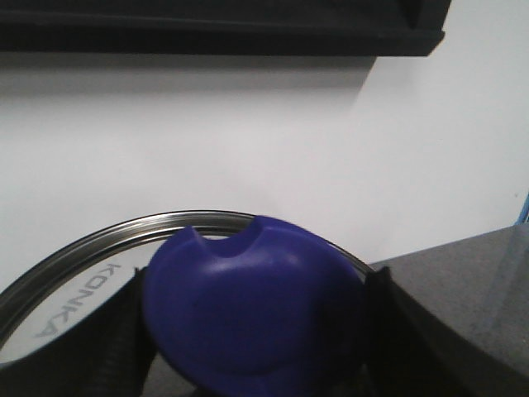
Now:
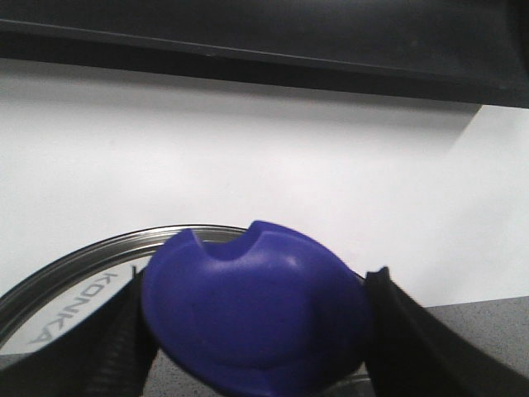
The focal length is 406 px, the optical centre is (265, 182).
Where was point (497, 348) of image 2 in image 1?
[424, 296]
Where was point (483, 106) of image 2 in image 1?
[377, 58]
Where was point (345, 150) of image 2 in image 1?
[243, 119]
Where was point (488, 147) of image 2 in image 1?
[389, 101]
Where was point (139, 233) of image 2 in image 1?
moved
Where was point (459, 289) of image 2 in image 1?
[385, 245]
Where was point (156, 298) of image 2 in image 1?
on the gripper
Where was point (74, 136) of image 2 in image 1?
out of view
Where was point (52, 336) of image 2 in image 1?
on the gripper
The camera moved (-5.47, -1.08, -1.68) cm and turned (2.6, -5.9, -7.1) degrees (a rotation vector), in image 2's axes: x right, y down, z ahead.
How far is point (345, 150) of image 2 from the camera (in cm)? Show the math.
Same point in image 1: (243, 119)
Lens distortion: small
Without the rotation = (243, 119) rotated by (-2.6, 5.9, 7.1) degrees = (292, 138)
Shift in x = 292 − 345 = -53 px
Pixels from centre = 292 − 265 = 27 px
Depth = (focal length × move right − pixels from centre × move ahead) / shift = (406 × (-5.47) − 27 × (-1.68)) / (-53) = (-2220.82 − (-45.36)) / (-53) = -2175.46 / (-53) = 41.0 cm
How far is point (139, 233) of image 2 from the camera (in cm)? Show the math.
Same point in image 1: it moved, so can't triangulate
Estimated depth ≈ 18.3 cm
